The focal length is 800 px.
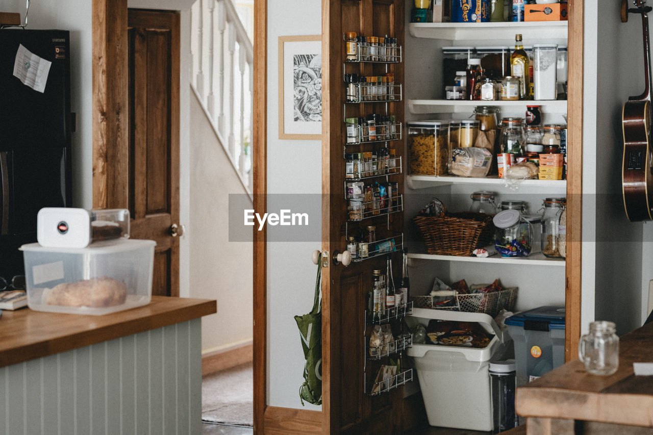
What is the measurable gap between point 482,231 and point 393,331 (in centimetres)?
68

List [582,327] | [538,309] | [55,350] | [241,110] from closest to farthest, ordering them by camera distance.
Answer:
[55,350]
[582,327]
[538,309]
[241,110]

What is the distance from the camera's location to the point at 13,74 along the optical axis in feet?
11.0

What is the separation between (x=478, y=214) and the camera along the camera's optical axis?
13.6ft

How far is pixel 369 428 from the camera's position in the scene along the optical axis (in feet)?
12.0

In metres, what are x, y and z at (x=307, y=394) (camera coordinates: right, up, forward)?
(-0.08, -0.80, 3.58)

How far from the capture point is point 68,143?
11.6 ft

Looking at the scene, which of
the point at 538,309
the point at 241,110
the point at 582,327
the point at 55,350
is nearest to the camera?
the point at 55,350

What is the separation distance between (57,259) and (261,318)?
145 centimetres

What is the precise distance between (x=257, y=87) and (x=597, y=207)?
1.64 meters

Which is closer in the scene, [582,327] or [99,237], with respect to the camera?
[99,237]

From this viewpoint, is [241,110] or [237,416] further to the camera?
[241,110]

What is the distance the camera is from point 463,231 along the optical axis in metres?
3.95

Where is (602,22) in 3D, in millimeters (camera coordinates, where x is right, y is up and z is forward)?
(1182, 836, 3410)

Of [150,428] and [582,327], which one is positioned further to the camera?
[582,327]

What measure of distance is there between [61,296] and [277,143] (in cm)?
153

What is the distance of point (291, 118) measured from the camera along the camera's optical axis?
376 centimetres

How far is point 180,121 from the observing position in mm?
4648

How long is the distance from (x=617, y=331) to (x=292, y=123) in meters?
1.88

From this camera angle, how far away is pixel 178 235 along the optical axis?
15.0ft

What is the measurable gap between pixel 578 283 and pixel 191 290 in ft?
7.77

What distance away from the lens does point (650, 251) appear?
4.26m

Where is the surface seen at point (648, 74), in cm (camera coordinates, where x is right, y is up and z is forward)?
(160, 71, 395)
